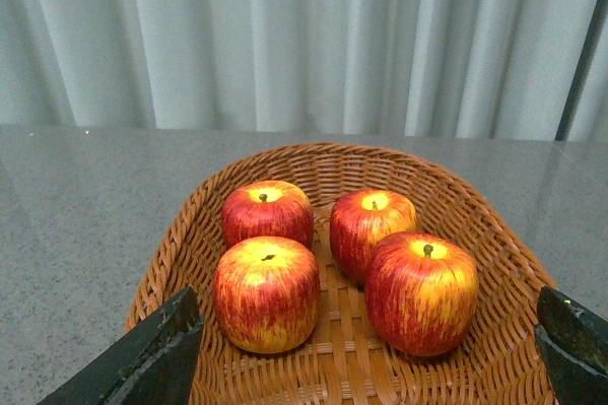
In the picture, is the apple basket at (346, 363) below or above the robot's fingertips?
The apple basket at (346, 363) appears below the robot's fingertips in the picture.
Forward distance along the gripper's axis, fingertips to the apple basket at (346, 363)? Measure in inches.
Along the gripper's pointing direction, the apple basket at (346, 363) lies ahead of the fingertips by 3.6 in.
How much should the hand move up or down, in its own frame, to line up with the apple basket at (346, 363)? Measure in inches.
The gripper's vertical error to the apple basket at (346, 363), expressed in its own frame, is 5.5 in down.
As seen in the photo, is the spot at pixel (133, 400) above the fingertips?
No.
